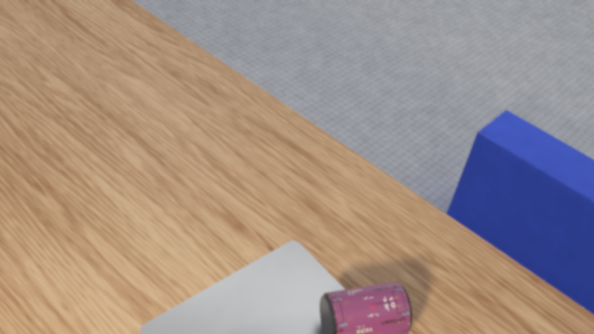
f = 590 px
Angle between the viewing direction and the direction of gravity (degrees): 47°
